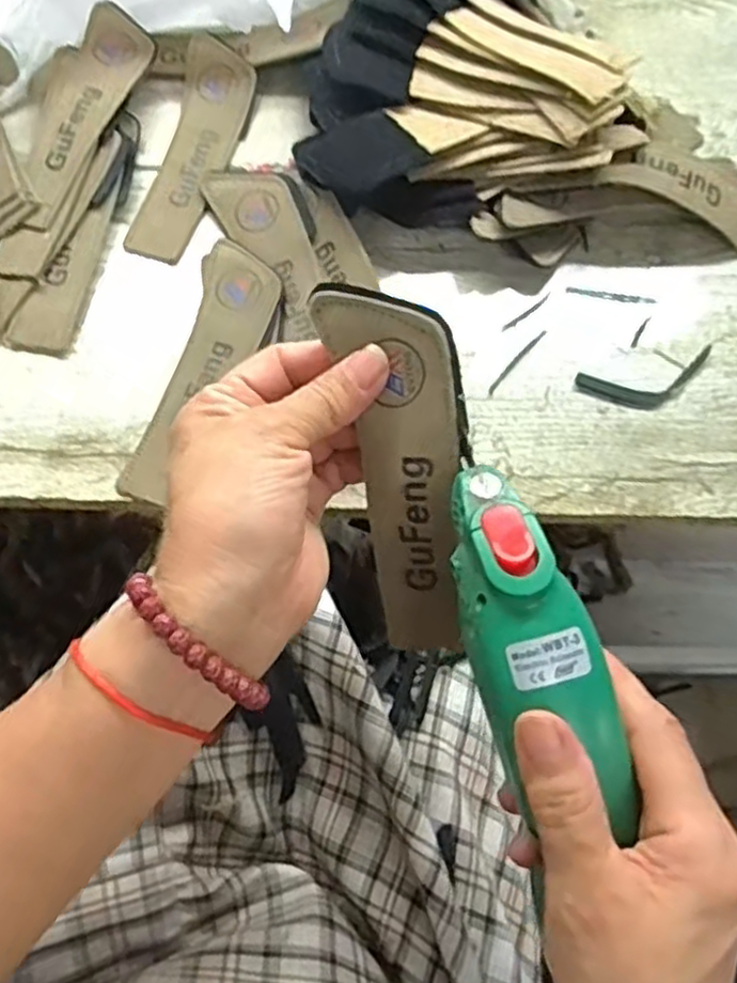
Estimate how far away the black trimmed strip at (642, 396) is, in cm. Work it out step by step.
Edge pixels: (574, 386), (709, 356)
Real size ≈ 7.5 cm
Size in the image = √((709 − 574)² + (386 − 356)²) = 138 px
Focal length ≈ 760 px
Distance from the camera = focal length × real size ÷ size in the image = 760 × 7.5 ÷ 138 = 41.3 cm
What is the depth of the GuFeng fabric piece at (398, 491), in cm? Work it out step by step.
Edge pixels: (368, 288), (456, 653)
Real size ≈ 14.6 cm
Size in the image = √((456 − 368)² + (653 − 288)²) = 375 px
Distance from the camera = focal length × real size ÷ size in the image = 760 × 14.6 ÷ 375 = 29.6 cm
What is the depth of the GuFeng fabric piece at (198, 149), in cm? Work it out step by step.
Edge pixels: (229, 47), (159, 261)
Real size ≈ 13.7 cm
Size in the image = √((229 − 159)² + (261 − 47)²) = 225 px
Distance from the camera = focal length × real size ÷ size in the image = 760 × 13.7 ÷ 225 = 46.3 cm
